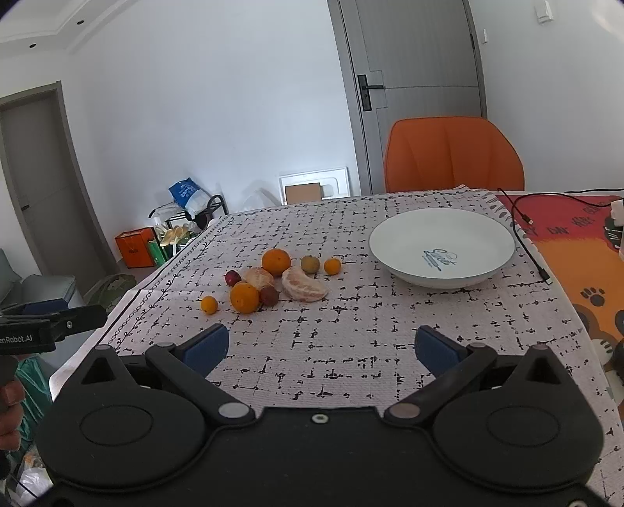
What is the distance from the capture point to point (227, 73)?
162.2 cm

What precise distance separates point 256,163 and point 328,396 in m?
1.923

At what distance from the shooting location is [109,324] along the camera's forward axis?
39.5 cm

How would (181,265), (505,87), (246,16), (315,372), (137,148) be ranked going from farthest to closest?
(137,148) > (246,16) > (505,87) > (181,265) > (315,372)

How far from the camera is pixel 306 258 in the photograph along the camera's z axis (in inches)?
16.75

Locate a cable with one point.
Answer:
(518, 236)

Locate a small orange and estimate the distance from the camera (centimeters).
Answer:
(209, 304), 37.9 centimeters

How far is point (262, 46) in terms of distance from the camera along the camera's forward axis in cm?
149.9

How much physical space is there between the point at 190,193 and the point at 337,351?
2023mm

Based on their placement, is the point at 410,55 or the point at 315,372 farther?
the point at 410,55

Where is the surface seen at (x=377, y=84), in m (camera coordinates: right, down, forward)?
(0.348, -1.059, 1.542)

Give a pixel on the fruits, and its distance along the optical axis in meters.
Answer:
(269, 298), 0.371 meters

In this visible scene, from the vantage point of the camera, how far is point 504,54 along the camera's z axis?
3.301 feet

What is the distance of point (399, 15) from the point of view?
127.4 cm

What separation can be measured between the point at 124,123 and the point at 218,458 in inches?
107.02

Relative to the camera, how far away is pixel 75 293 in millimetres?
1200

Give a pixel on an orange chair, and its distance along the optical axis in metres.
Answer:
(454, 154), 0.846 metres

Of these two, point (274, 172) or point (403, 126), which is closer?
point (403, 126)

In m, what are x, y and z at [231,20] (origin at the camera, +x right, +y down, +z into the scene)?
(-0.604, -1.597, 1.407)

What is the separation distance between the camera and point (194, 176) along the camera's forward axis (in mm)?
2053

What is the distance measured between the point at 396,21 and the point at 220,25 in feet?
3.813

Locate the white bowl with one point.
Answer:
(488, 269)
